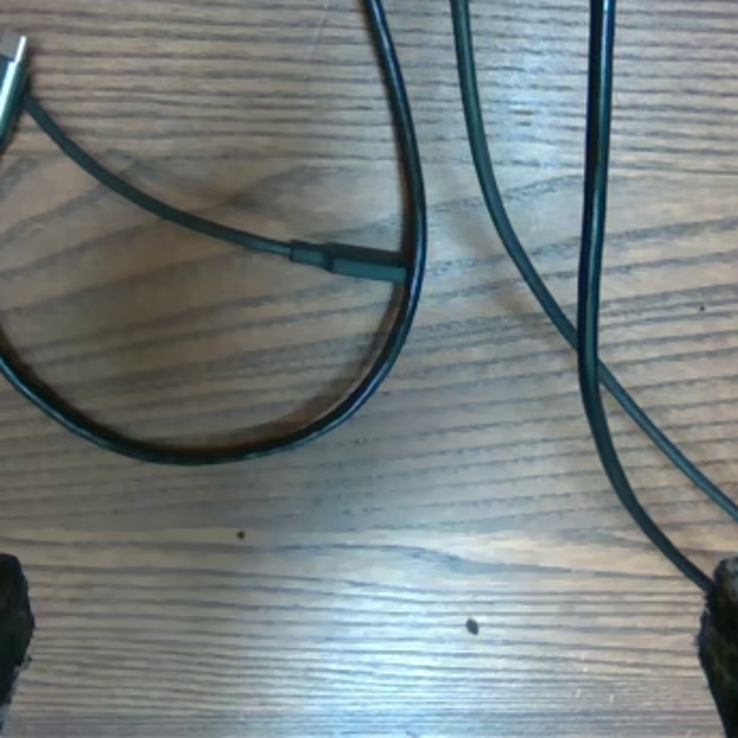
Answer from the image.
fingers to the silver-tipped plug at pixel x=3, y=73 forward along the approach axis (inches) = 5
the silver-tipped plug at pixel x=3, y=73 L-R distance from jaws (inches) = 4 to the left
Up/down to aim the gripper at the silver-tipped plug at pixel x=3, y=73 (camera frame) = up
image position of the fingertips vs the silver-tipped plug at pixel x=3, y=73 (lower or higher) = lower
